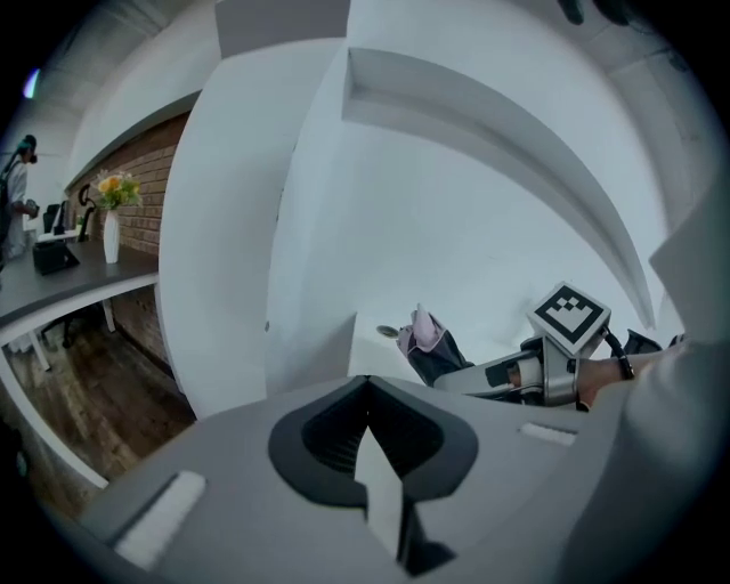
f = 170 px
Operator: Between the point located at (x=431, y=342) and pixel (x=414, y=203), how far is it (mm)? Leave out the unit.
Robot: 392
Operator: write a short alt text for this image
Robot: Fisheye view from a gripper facing a white recessed wall, with an office desk and a vase of flowers off to the left.
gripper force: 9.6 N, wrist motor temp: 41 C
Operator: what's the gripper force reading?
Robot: 9.6 N
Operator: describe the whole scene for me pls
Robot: A wide fisheye camera looks past a grey gripper at a white wall or cabinet-like recess. A second handheld gripper with a black and white marker is on the right, next to something pinkish. On the left there's a dark-topped desk with flowers in a white vase, a brick wall, a wood-look floor and a person standing in the background.
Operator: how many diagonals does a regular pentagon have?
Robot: A regular pentagon has five diagonals.
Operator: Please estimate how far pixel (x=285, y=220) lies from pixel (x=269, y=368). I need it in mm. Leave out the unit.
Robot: 363
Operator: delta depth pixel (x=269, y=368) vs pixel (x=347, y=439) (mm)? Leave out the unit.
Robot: 313
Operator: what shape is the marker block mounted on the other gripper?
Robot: Roughly a cube
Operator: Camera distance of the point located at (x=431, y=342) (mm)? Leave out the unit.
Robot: 201
